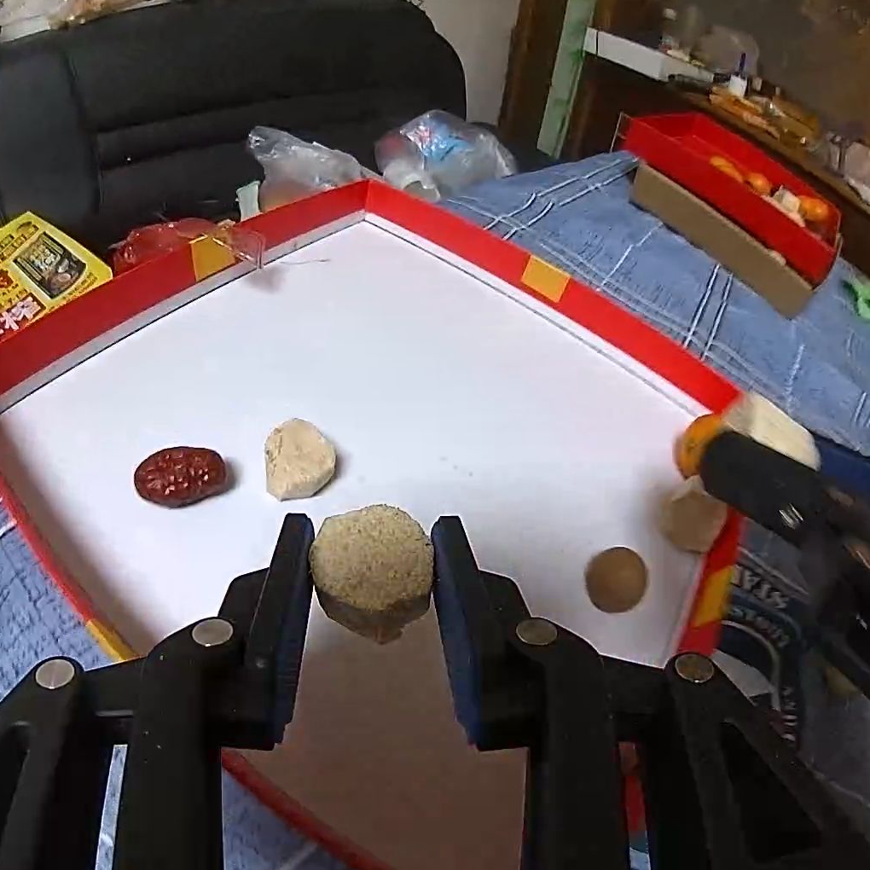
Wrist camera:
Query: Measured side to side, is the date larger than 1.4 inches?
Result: No
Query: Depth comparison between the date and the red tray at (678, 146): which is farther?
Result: The red tray
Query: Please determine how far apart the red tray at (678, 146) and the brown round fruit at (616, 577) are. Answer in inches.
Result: About 16.9 inches
